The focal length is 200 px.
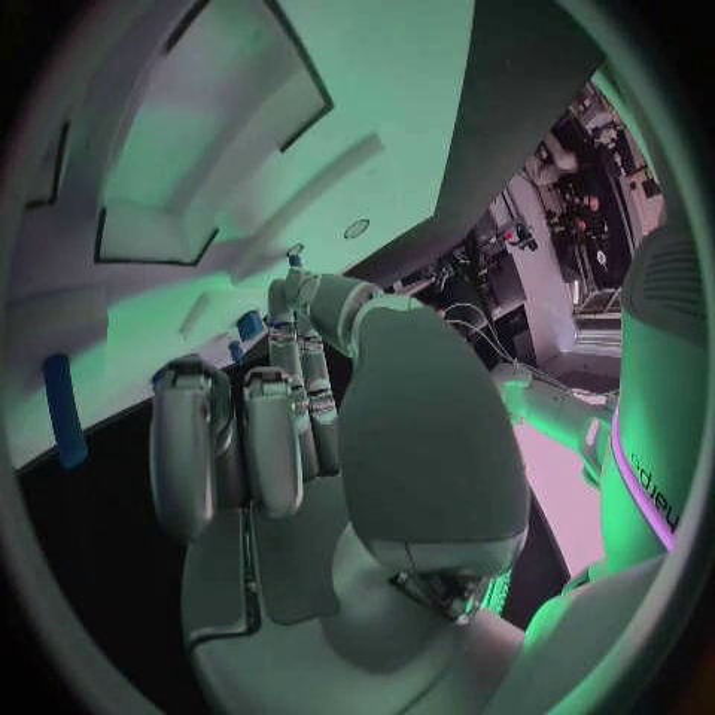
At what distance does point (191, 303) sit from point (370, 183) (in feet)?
0.430

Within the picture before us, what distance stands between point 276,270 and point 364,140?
0.298 feet

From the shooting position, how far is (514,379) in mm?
374

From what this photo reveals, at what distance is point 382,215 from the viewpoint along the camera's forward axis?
0.150 meters

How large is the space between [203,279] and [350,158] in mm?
99

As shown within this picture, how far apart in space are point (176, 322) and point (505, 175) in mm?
371

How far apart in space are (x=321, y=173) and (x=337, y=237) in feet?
0.204

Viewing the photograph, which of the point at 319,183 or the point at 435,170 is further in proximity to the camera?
the point at 435,170

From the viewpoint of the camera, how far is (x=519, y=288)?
1034 millimetres

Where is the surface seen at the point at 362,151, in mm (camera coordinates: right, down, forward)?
(5, -81, 78)

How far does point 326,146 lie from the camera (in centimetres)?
6.8

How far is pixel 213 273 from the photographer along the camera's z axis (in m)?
0.098

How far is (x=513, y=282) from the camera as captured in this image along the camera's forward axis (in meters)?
1.060

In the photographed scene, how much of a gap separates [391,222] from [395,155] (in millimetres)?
87

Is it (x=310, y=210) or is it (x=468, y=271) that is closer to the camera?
(x=310, y=210)

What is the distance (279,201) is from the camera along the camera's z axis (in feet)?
0.272

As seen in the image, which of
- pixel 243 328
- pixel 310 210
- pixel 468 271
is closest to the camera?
pixel 310 210

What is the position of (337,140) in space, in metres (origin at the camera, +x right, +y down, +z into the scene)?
(-0.006, -0.075, 0.067)

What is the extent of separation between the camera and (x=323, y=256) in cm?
16.0

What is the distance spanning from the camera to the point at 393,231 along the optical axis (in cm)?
20.0

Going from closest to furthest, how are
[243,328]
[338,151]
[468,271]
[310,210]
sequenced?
[338,151] < [310,210] < [243,328] < [468,271]

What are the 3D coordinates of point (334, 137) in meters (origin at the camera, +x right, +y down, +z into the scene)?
(-0.007, -0.075, 0.065)

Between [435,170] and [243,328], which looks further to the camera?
[243,328]
